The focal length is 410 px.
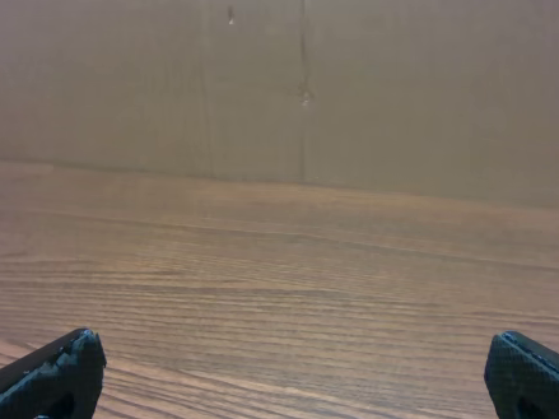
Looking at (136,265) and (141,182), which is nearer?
(136,265)

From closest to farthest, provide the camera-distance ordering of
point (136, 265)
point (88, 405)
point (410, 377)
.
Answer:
1. point (88, 405)
2. point (410, 377)
3. point (136, 265)

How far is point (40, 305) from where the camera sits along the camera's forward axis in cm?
39.7

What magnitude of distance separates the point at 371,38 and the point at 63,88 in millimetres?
486

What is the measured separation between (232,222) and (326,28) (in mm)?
282

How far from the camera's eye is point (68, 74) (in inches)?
25.70

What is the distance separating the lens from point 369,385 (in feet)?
1.010

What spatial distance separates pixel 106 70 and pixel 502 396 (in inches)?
26.70

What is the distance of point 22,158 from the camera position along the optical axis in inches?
29.43

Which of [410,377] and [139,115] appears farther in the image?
[139,115]

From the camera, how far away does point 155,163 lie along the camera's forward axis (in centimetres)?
68.6

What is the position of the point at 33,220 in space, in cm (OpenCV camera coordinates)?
(-32.2, 1.5, 55.1)

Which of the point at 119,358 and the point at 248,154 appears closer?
the point at 119,358

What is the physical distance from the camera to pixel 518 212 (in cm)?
55.3

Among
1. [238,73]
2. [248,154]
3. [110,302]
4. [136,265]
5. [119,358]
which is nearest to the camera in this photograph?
[119,358]

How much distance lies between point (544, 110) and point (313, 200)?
324mm

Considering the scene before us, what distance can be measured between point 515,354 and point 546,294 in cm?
38.2

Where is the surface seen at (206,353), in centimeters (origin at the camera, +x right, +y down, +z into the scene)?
(-5.9, 11.7, 34.0)

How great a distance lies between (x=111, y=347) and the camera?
1.143ft

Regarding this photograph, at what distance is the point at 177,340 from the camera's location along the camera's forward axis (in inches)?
13.89

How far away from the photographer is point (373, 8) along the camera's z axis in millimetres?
512

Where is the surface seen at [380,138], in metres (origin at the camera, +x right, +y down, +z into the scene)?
(0.144, -0.102, 0.582)

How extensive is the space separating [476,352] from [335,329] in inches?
4.58
